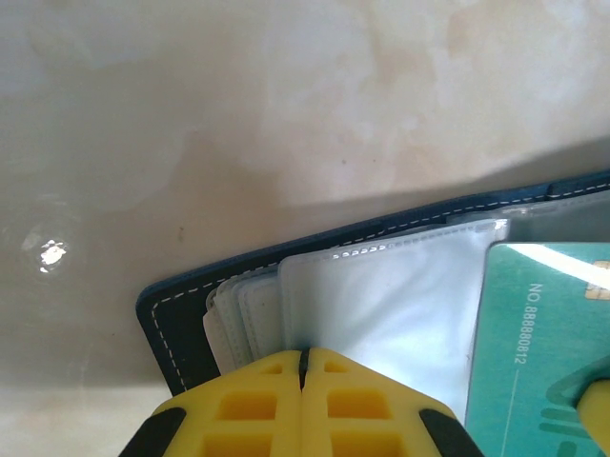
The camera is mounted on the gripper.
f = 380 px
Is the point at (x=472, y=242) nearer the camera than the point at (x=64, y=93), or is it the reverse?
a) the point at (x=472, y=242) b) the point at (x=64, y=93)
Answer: b)
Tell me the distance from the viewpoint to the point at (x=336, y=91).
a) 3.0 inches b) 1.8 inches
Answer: a)
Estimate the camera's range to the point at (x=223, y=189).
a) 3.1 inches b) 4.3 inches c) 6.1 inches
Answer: a)
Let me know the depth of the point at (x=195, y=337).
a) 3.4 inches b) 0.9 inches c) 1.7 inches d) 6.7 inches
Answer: a)
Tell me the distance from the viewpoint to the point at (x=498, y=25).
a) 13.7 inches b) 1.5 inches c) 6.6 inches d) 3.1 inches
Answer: d)
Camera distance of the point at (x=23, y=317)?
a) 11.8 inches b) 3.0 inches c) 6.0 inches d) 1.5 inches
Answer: b)
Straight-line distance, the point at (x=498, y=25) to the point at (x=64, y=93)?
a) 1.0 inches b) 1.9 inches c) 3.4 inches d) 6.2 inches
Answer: c)
